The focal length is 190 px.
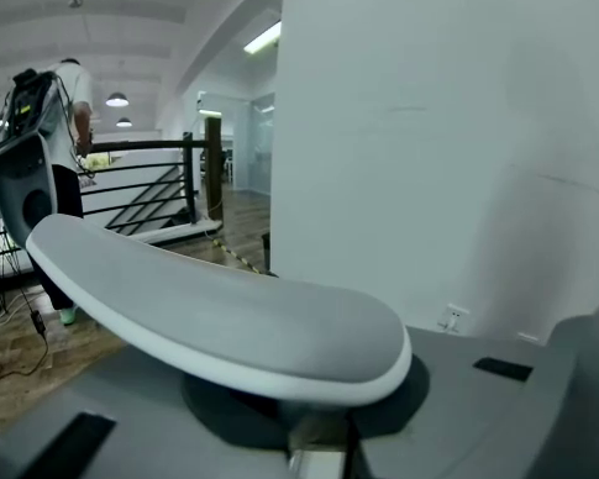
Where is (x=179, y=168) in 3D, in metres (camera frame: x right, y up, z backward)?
(-1.263, 0.719, -1.669)

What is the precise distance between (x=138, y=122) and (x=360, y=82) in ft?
17.268

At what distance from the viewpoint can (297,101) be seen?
29.04 inches

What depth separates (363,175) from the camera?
0.631m

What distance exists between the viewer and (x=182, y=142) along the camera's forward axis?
56.49 inches

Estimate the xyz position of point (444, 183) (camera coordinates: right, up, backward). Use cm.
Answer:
(42.8, 15.7, -45.1)

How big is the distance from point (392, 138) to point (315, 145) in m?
0.334

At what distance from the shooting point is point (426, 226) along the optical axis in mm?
523

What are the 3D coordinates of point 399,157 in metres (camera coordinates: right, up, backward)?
(0.326, 0.261, -0.523)

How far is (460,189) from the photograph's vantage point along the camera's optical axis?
42.3 cm

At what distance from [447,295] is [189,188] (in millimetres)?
2100

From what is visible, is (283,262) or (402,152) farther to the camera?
(283,262)

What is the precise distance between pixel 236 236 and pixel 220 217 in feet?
1.061

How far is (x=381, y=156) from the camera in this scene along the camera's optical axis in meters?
0.564

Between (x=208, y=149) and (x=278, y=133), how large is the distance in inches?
45.97

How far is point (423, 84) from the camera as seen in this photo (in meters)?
0.387

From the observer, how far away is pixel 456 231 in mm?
459

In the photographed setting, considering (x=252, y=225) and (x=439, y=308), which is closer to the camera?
(x=439, y=308)

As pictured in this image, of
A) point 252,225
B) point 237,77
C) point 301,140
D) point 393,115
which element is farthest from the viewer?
point 237,77

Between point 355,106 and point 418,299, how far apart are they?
740mm

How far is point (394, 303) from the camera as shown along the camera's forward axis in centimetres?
66.6

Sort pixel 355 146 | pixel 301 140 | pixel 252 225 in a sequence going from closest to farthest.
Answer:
1. pixel 355 146
2. pixel 301 140
3. pixel 252 225
